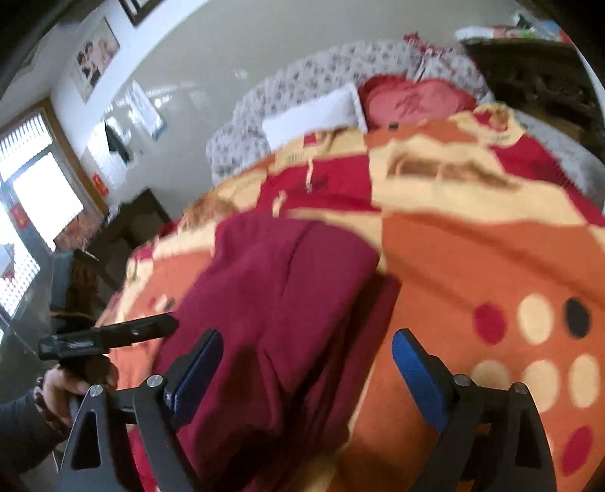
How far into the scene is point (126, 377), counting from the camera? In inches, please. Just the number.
11
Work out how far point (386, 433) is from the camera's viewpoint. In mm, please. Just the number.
120
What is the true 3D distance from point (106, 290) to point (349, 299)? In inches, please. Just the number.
98
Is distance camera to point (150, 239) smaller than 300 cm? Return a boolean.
true
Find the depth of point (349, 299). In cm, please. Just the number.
15
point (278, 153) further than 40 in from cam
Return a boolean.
false
